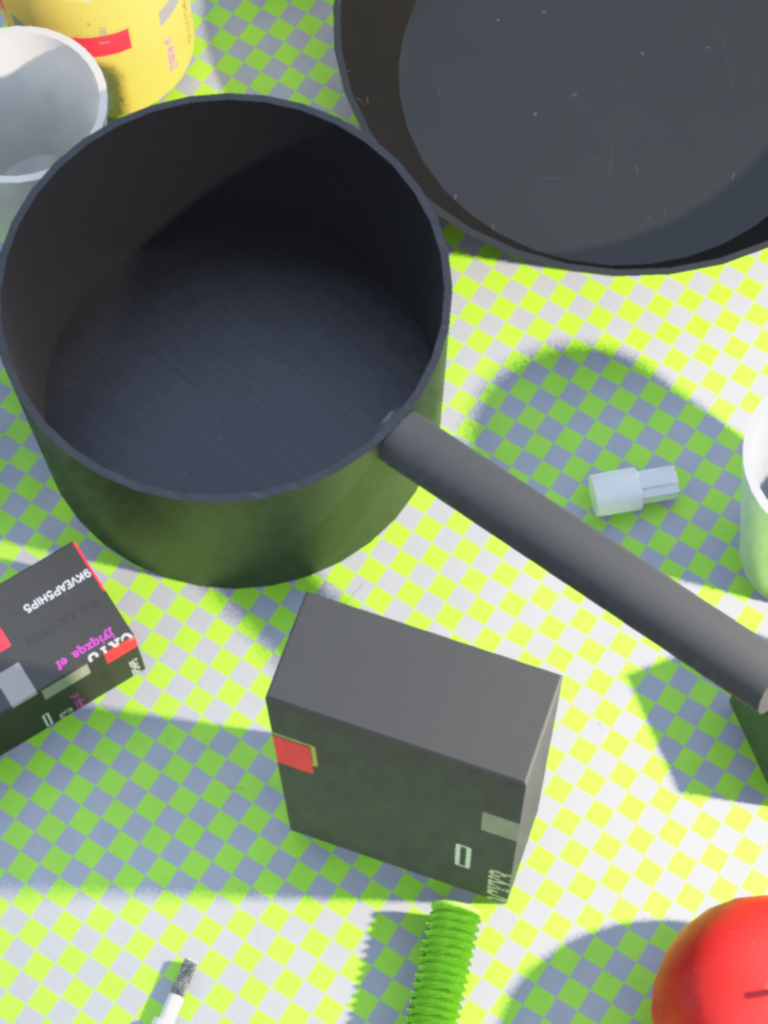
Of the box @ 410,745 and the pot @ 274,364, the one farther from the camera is the pot.
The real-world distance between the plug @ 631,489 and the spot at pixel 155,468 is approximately nineteen centimetres.
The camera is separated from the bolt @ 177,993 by eighty-five centimetres.
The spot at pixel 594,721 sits ninety centimetres from the camera.
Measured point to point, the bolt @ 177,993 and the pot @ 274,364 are twenty-six centimetres apart.
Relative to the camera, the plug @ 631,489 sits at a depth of ninety-two centimetres.
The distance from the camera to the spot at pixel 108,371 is ninety-five centimetres.
